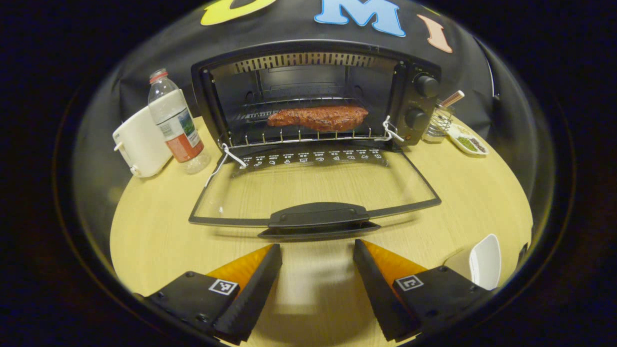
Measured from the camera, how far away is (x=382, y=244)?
14.6cm

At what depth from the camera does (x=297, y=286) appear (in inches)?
4.68

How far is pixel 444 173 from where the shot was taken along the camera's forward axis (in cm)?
21.6

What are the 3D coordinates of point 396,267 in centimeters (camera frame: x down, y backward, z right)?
(7.5, -8.2, 6.2)

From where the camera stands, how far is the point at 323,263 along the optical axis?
0.137 meters

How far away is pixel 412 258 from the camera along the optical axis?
126 millimetres

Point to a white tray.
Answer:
(479, 260)

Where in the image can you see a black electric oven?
(312, 87)

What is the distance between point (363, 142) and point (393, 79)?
0.435ft

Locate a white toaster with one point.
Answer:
(136, 142)

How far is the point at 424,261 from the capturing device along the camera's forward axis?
4.64 inches

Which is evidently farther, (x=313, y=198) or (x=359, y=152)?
(x=359, y=152)

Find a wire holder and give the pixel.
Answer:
(438, 123)

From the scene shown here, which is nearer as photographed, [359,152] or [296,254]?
[296,254]

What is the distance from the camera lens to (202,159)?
0.253 m

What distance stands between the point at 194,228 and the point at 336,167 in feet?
0.768

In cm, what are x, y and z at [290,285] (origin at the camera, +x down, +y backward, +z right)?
(12.4, -12.0, -1.8)

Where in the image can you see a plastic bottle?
(174, 127)

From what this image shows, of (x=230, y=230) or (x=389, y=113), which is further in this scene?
(x=389, y=113)

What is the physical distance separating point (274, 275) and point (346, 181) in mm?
160

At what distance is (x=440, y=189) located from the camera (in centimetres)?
19.2

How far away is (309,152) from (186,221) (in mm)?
233
